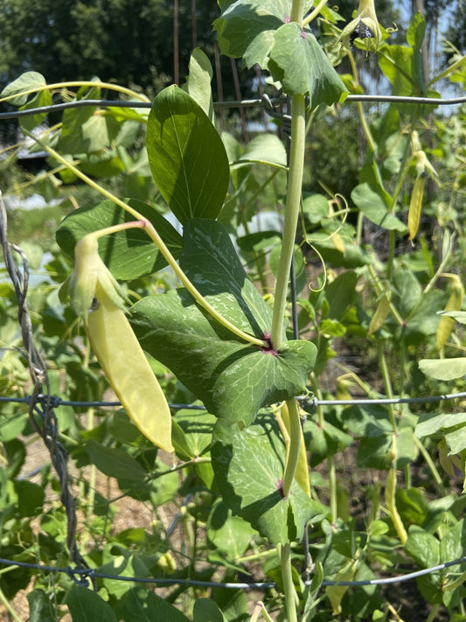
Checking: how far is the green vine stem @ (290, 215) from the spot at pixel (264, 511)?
0.134 m
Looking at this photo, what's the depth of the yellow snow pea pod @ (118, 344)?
0.272 m
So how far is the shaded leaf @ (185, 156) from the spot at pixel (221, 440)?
0.128 m
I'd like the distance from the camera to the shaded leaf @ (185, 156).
0.333 m
